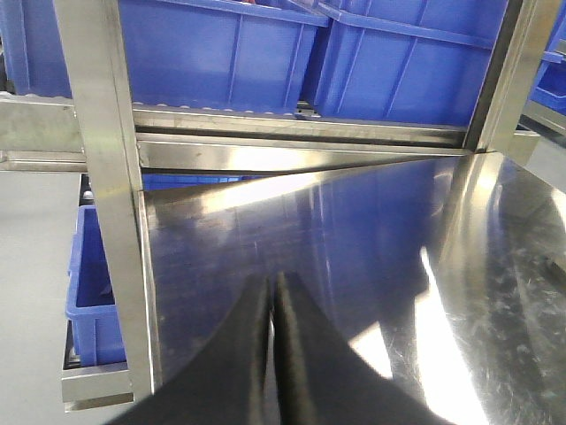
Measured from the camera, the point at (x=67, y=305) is 76.2 cm away.
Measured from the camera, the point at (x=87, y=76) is 49.5 cm away.
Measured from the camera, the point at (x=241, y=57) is 68.8 cm away.
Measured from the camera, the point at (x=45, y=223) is 151.4 cm away.
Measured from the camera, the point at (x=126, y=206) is 59.7 cm away.
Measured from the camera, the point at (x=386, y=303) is 43.9 cm away.
